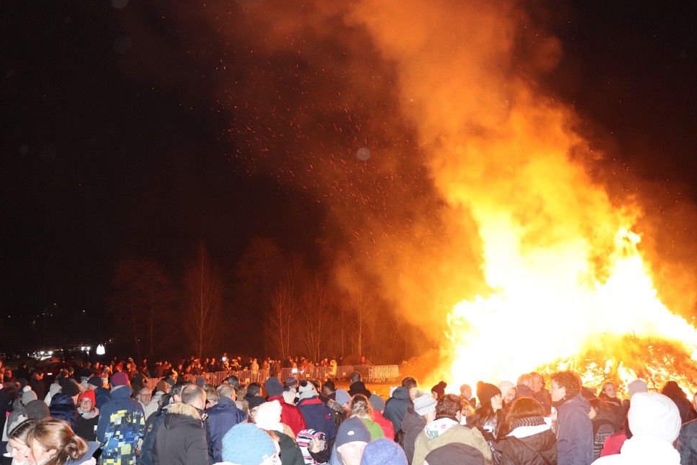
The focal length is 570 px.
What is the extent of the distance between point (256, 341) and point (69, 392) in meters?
34.8

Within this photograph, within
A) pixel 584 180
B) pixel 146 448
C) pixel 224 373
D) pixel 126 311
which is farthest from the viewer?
pixel 126 311

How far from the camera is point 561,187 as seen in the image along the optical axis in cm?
1951

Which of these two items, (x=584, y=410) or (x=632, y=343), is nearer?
(x=584, y=410)

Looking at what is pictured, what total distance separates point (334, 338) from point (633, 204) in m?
28.6

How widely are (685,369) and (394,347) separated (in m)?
32.4

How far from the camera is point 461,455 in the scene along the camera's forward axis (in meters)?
3.38

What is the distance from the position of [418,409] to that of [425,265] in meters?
28.4

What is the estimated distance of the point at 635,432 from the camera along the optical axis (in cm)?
282

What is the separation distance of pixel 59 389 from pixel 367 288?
3437 cm

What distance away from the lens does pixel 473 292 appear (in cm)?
1979

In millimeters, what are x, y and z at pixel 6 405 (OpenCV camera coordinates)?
(-5285, 2672, 8768)

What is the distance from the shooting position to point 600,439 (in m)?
7.22

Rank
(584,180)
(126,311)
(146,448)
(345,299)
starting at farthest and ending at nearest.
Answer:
(345,299) → (126,311) → (584,180) → (146,448)

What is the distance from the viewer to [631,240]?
18.2 m

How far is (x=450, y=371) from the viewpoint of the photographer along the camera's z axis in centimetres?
2073

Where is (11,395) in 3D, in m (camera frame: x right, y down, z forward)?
(-5.60, 2.71, 9.41)

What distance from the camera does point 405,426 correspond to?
275 inches

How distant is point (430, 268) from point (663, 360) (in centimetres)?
1810

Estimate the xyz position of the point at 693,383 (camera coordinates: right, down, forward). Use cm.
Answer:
(924, 404, 1525)

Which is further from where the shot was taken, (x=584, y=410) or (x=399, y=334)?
(x=399, y=334)

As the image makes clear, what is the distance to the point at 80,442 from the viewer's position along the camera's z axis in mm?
3976
